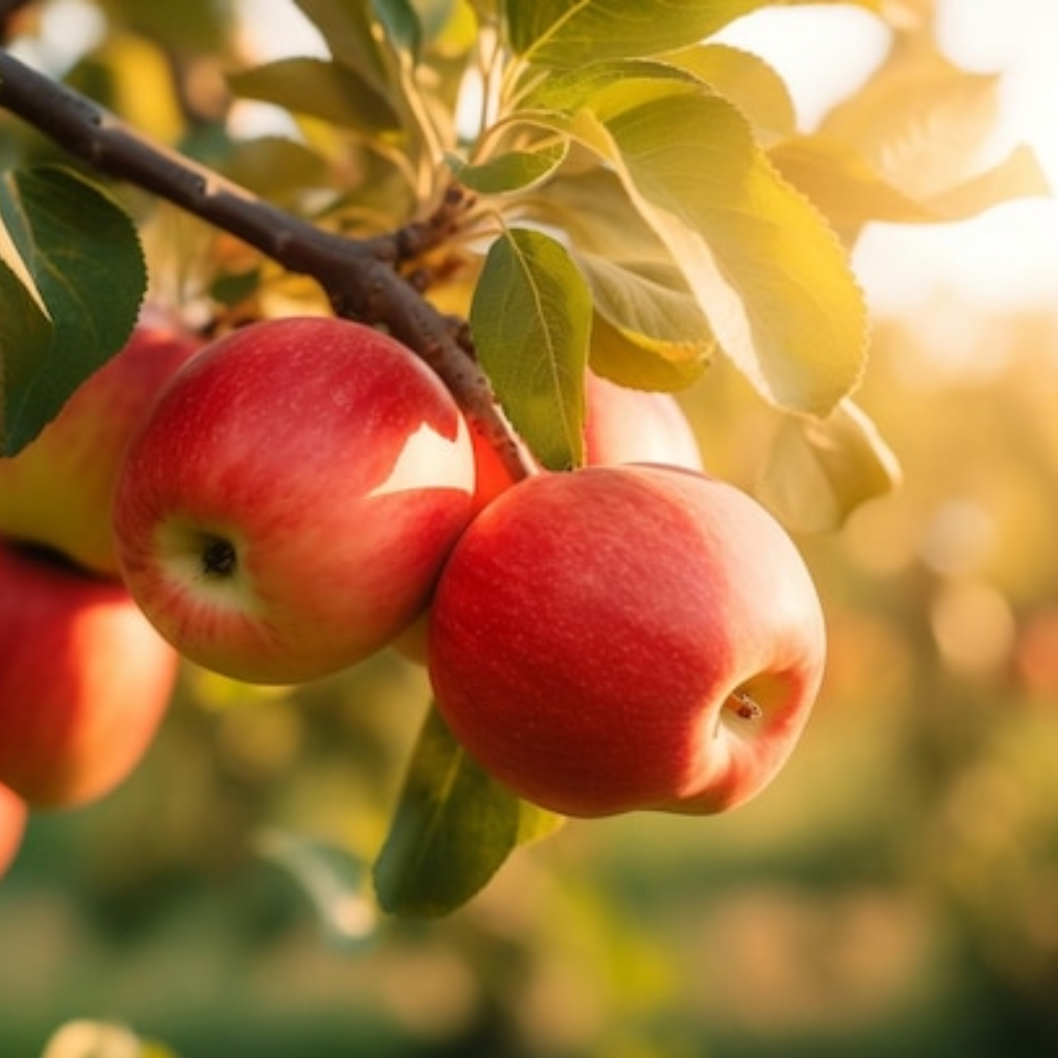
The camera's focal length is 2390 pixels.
| Euclidean distance the surface at column 87, row 310 to the apple at column 625, row 643 | 130 mm. |
| range to the apple at column 625, row 643 | 469 mm. |
| the green leaf at column 739, row 240 depth (from camera) | 479 mm. |
| line length the green leaf at column 739, row 240 to the surface at column 526, row 263 | 43 mm. |
| distance camera to the surface at column 87, row 310 | 494 mm. |
| range to the surface at column 263, row 651 | 497 mm. |
